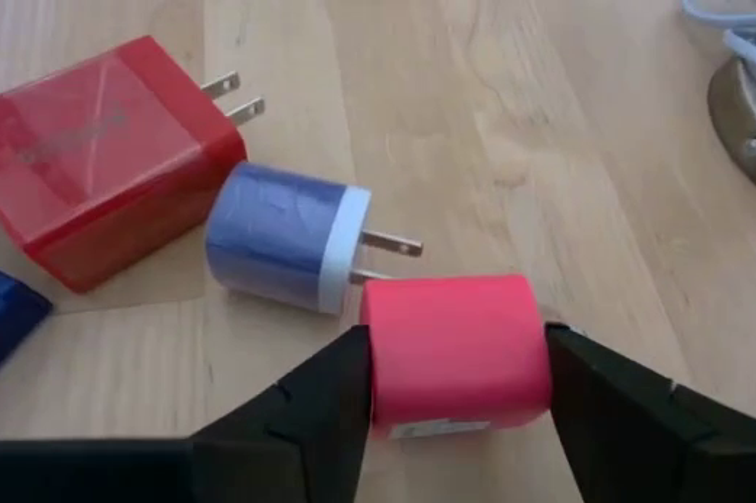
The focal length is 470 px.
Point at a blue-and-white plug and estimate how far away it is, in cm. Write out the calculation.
Position in the image: (286, 238)
Edge pixels: (298, 305), (326, 181)
Apparent span = sqrt((326 - 298)^2 + (305 - 181)^2) = 127 px
Physical span ≈ 3.2 cm
Distance = focal length * physical span / apparent span = 470 * 3.2 / 127 = 11.8 cm
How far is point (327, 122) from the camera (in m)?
0.161
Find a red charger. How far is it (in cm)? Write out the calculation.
Position in the image: (90, 152)
Edge pixels: (52, 75), (158, 248)
Apparent span = sqrt((158 - 52)^2 + (248 - 75)^2) = 203 px
Physical span ≈ 5.0 cm
Distance = focal length * physical span / apparent span = 470 * 5.0 / 203 = 11.6 cm
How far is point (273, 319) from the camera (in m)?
0.128
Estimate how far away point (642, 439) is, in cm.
6.6
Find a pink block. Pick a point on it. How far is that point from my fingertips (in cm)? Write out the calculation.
Where the fingertips would meet: at (457, 343), depth ≈ 10.9 cm
Pink block: at (456, 352), depth ≈ 9.9 cm
Ahead = object depth - fingertip depth = 9.9 - 10.9 = -1.0 cm
Right of the fingertips ≈ -0.1 cm
Down from the fingertips ≈ 0.0 cm
Straight-line distance = sqrt(ahead^2 + right^2 + down^2) = sqrt((-1.0)^2 + (-0.1)^2 + 0.0^2) = 1.0 cm
